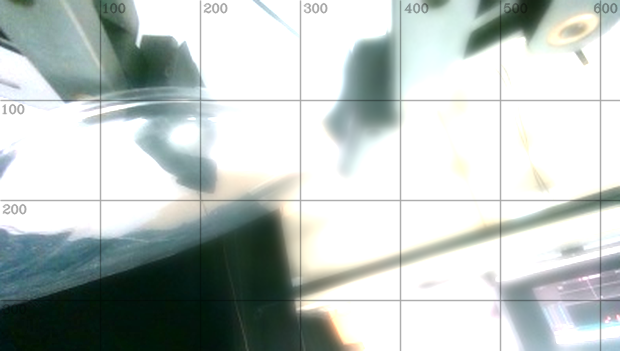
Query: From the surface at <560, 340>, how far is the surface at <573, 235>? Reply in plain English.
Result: About 18.6 inches.
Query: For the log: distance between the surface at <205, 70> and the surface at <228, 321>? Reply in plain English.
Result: I get 49.7 inches.
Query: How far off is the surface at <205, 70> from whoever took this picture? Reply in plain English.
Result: It's about 10.0 inches away.
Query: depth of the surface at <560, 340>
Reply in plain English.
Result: The surface at <560, 340> sits about 49.9 inches away.
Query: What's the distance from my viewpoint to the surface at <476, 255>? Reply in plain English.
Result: Roughly 46.1 inches from the viewpoint.
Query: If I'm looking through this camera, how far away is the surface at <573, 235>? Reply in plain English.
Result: Roughly 43.1 inches.
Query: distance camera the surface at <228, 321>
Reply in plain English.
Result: I'd say 51.7 inches.
